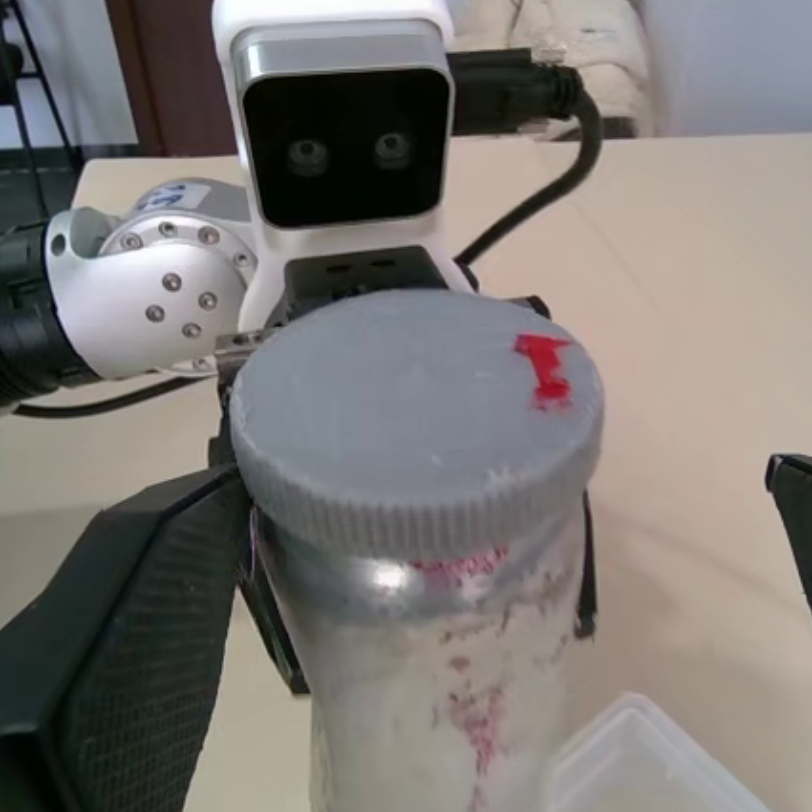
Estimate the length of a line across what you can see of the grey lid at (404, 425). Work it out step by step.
Physical size ≈ 4.3 cm
Edges: (232, 425), (600, 425)
Size in the image = 600 − 232 = 368 px
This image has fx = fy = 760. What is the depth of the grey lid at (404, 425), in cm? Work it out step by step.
Depth = focal length × physical size / size in the image = 760 × 4.3 / 368 = 8.9 cm
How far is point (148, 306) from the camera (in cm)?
23.0
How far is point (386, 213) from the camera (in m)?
0.165
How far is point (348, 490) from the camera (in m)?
0.079
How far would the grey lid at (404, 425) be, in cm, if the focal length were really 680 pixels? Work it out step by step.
Depth = focal length × physical size / size in the image = 680 × 4.3 / 368 = 7.9 cm
